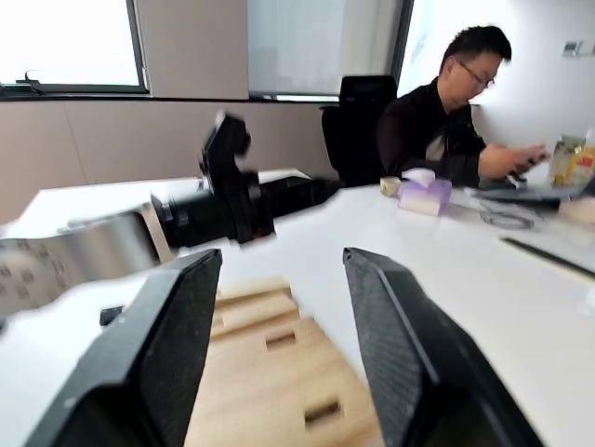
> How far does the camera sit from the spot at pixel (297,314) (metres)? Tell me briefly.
Along the camera's viewing axis, the spot at pixel (297,314) is 0.331m out.
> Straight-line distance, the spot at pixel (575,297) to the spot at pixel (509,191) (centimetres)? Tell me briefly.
Straight-line distance, the spot at pixel (575,297) to the spot at pixel (509,191): 44.5cm.
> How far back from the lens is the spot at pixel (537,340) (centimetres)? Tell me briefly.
In this image, the depth of the spot at pixel (537,340) is roughly 33.3cm.
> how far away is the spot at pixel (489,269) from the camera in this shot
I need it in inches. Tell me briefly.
From where the picture was taken, the spot at pixel (489,269) is about 18.2in away.
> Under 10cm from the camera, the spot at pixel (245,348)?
no
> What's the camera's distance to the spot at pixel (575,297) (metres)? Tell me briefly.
The spot at pixel (575,297) lies at roughly 0.401m from the camera.
